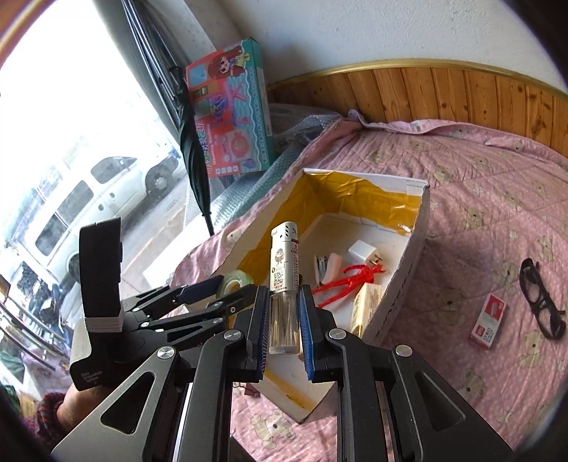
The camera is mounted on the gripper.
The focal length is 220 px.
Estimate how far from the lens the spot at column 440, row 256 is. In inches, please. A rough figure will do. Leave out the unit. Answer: 11
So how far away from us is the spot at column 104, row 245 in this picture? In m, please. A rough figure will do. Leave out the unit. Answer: 0.10
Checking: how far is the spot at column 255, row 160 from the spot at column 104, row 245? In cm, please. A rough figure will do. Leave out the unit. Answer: 65
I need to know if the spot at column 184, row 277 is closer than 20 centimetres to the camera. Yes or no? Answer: no
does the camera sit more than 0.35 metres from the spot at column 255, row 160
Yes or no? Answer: yes
